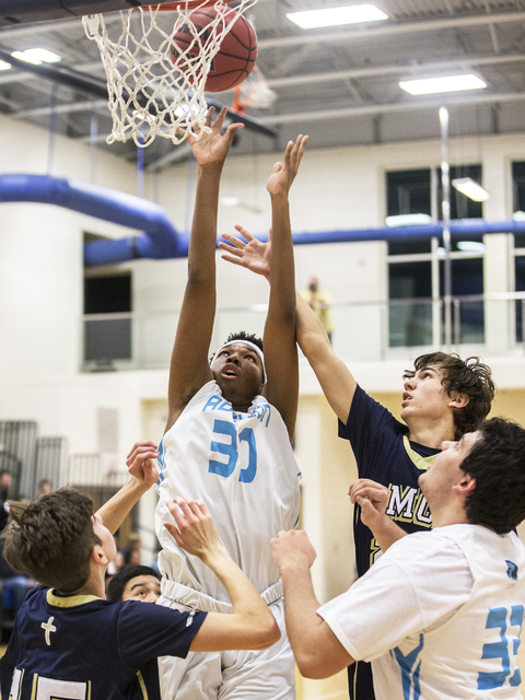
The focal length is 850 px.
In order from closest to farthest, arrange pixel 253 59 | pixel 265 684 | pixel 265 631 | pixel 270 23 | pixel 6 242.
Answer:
1. pixel 265 631
2. pixel 265 684
3. pixel 253 59
4. pixel 270 23
5. pixel 6 242

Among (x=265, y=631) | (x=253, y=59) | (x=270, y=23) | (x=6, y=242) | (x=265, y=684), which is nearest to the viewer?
(x=265, y=631)

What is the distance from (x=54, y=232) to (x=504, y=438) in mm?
13466

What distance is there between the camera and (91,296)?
1705 cm

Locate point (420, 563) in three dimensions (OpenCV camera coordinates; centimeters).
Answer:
(38, 51, 204)

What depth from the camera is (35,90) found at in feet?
45.9

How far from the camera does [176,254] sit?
45.0 ft

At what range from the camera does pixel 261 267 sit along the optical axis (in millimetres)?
3314

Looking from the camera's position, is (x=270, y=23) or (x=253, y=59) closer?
(x=253, y=59)

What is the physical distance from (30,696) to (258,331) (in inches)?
410

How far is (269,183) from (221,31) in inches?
37.7

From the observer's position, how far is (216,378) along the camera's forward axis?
3.15m

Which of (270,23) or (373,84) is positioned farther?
(373,84)

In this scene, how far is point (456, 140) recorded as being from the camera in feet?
50.5

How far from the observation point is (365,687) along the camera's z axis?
9.20 feet

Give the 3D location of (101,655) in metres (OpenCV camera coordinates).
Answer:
(-0.42, 0.79, 2.19)

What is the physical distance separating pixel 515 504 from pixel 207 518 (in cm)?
80

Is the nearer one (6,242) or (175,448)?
(175,448)

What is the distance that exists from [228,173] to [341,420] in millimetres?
14072

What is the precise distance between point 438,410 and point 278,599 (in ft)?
2.91

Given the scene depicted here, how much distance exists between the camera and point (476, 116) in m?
15.1

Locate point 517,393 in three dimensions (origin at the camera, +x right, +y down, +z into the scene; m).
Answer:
(3.62, 0.61, 12.05)

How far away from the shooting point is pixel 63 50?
41.6 ft
